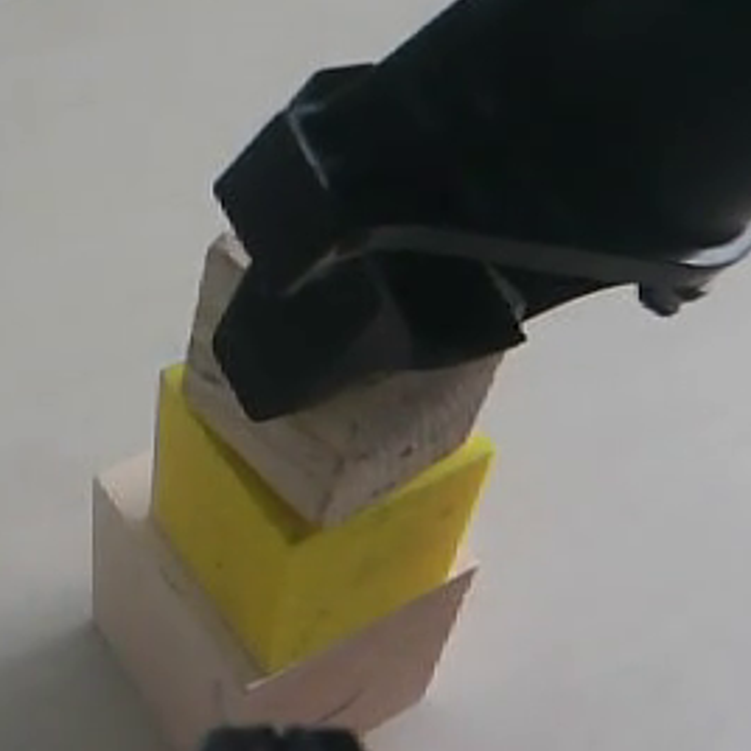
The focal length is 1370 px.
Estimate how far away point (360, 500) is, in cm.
31.3
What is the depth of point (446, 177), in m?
0.238
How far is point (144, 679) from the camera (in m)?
0.424
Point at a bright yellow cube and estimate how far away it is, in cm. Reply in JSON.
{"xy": [298, 584], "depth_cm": 32.4}
